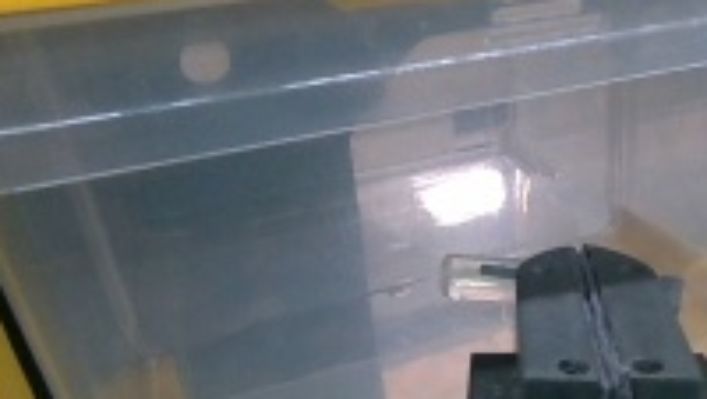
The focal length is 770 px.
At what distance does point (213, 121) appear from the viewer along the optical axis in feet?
0.237

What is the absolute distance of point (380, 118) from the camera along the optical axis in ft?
0.249

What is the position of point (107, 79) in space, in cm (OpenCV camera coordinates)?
(-2.1, -1.0, 7.3)

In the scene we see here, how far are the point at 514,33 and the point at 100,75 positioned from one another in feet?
0.131

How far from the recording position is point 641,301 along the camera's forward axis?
0.094 metres

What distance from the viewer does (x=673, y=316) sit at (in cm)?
8.8

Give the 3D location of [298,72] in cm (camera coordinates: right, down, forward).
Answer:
(-0.5, -1.2, 7.7)

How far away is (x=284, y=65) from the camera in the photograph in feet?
0.250

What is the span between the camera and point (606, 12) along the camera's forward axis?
83 millimetres

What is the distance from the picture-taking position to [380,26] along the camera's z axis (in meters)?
0.077

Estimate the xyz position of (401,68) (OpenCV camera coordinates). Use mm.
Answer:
(5, -13, 79)

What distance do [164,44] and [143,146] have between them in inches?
0.45

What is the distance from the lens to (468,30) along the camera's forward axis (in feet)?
0.262

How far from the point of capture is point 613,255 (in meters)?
0.116
